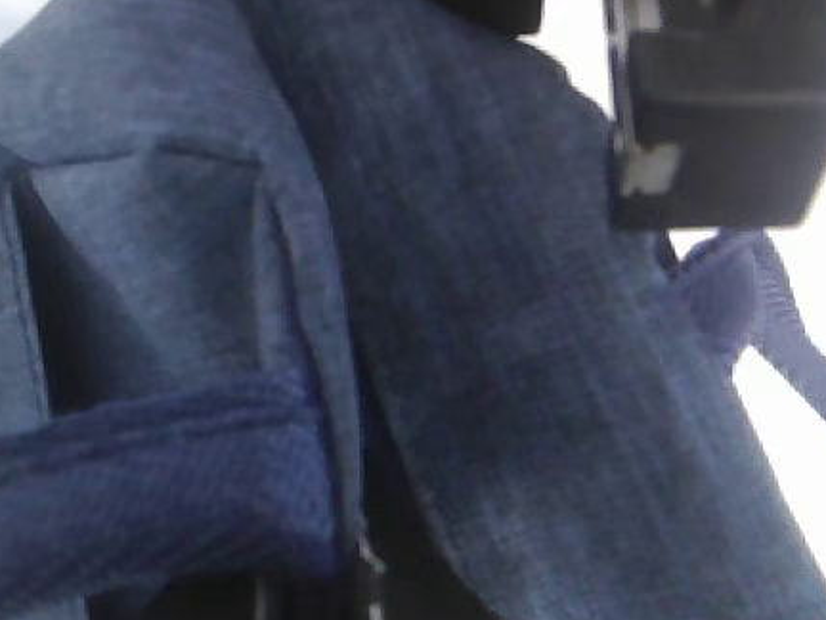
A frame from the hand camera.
Q: Across and up/down, how far is the blue fabric at (205,483) from where the TCP is pointing?
A: left 11 mm, up 24 mm
